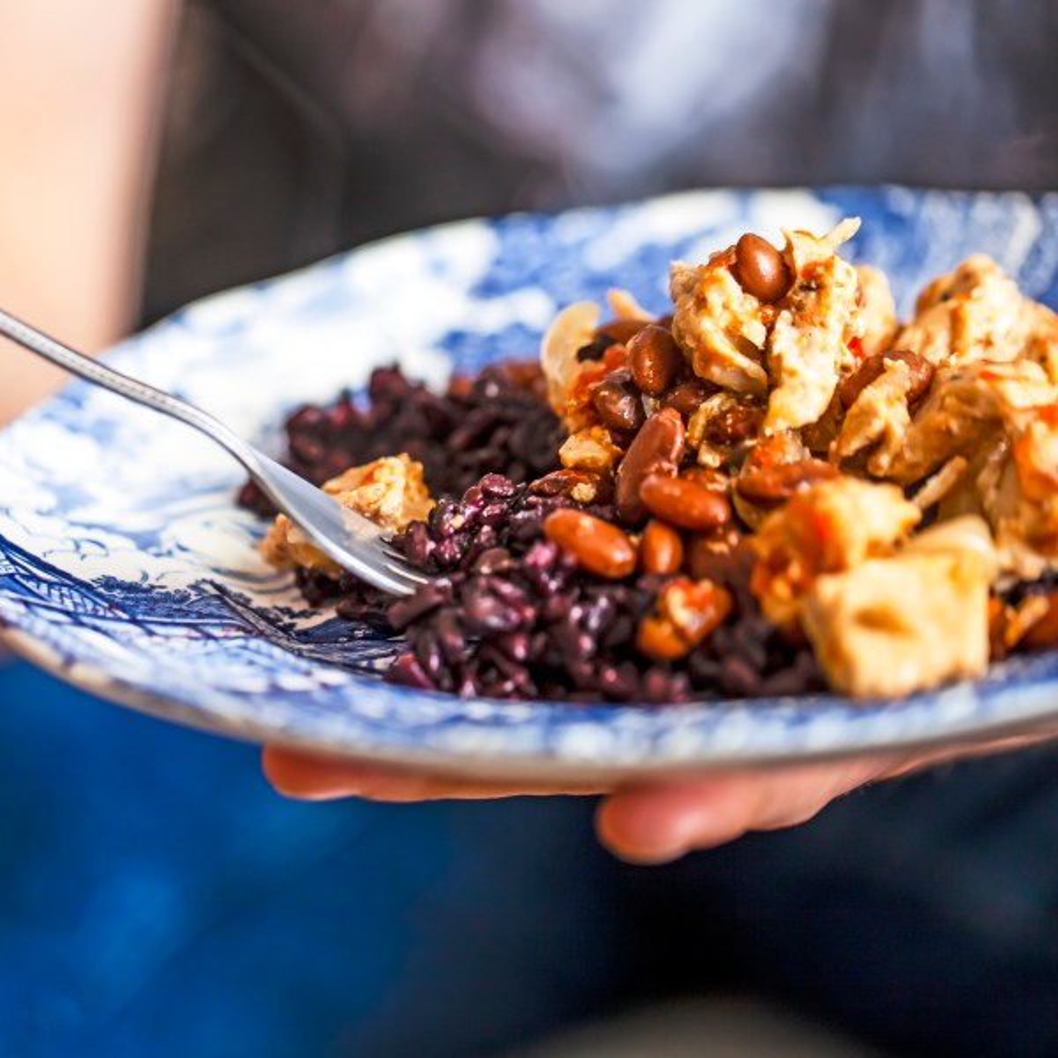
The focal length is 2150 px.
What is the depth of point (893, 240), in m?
0.538
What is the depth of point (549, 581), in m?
0.381
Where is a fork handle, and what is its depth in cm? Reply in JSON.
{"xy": [4, 321], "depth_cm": 35.9}
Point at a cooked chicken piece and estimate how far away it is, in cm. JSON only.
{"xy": [778, 328], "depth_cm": 40.3}
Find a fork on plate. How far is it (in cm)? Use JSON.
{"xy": [267, 471], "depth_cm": 42.0}
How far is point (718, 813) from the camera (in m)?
0.349
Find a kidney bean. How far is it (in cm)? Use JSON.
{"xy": [648, 461], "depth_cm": 39.3}
